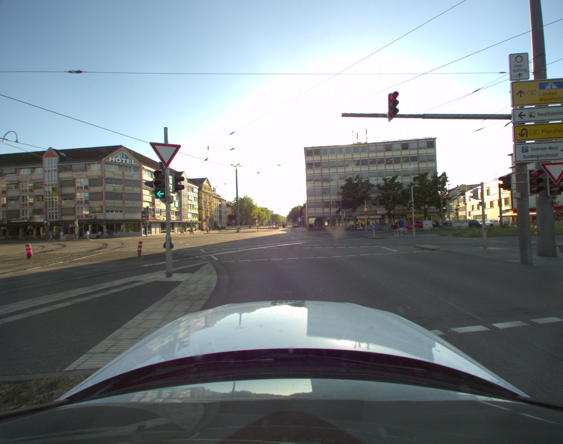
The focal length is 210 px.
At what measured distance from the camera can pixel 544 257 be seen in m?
8.14

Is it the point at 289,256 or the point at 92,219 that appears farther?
the point at 92,219

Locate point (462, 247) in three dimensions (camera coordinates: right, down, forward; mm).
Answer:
(9553, 1420, 11376)

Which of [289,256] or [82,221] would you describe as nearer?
[289,256]

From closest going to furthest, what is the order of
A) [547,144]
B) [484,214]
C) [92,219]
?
[547,144] → [484,214] → [92,219]

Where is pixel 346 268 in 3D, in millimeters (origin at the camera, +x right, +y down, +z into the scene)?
(2051, 1594, 7051)

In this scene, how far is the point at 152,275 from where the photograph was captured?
646 centimetres

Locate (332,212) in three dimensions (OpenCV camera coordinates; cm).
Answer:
(1096, -199, 4914)

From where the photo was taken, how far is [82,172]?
146 ft

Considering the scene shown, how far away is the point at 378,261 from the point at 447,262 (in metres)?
2.34

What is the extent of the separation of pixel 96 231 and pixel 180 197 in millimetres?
24117

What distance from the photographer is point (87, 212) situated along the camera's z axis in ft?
147

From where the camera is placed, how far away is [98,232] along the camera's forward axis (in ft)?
139

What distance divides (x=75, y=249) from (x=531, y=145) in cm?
2788

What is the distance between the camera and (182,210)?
6875cm

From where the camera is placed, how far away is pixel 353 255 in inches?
391

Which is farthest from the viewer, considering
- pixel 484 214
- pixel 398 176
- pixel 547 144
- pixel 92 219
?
pixel 92 219

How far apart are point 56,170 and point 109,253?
5041 cm

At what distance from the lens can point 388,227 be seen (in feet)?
99.8

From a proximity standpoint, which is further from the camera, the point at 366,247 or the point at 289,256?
the point at 366,247

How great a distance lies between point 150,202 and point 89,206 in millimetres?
11166

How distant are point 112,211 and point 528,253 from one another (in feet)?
195

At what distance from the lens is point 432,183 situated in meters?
40.0
